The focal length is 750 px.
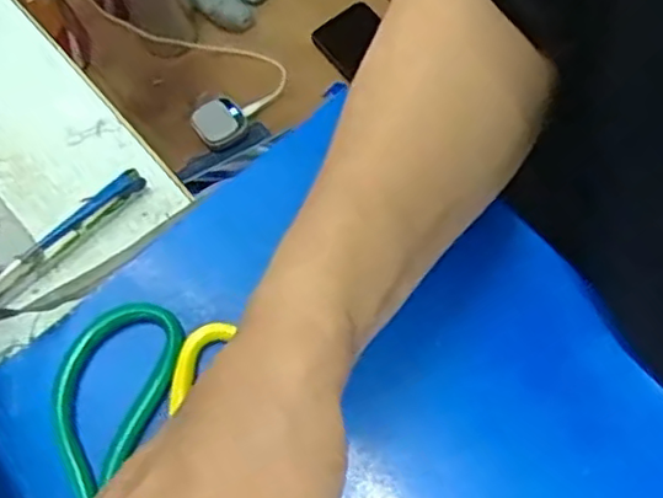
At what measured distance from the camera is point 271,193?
16.56 inches

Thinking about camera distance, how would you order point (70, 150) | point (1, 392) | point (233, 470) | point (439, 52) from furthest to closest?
point (70, 150) → point (1, 392) → point (439, 52) → point (233, 470)

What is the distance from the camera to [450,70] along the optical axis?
1.023ft

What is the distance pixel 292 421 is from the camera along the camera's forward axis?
234 millimetres

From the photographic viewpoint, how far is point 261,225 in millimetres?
416

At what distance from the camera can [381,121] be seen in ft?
0.998

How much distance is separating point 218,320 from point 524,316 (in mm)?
165

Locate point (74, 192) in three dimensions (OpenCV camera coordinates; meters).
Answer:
(-0.152, -0.033, 0.452)

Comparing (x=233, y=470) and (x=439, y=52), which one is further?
(x=439, y=52)

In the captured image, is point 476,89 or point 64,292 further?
point 64,292

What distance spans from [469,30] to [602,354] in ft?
0.659

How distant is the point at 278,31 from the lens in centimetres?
95.5

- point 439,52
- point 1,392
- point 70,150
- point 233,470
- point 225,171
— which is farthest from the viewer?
point 225,171

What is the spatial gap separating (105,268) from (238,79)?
1.968ft

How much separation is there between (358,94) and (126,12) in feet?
2.344

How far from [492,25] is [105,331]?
23.9 cm

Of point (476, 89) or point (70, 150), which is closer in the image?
point (476, 89)

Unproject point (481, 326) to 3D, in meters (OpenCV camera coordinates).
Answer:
(0.081, 0.042, 0.398)

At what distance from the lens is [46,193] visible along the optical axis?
1.474 feet

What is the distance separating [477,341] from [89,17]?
2.167 ft

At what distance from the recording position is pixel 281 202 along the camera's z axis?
420mm

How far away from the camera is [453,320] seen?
1.293 feet

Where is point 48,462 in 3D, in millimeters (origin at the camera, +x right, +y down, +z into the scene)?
(-140, 106, 376)
